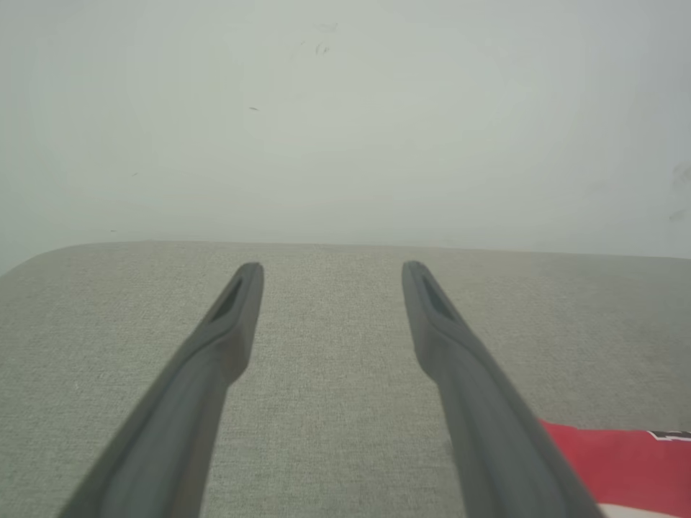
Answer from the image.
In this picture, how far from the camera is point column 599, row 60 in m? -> 0.552 m
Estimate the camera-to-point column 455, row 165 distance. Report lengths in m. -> 0.627 m
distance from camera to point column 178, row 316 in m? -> 0.349 m
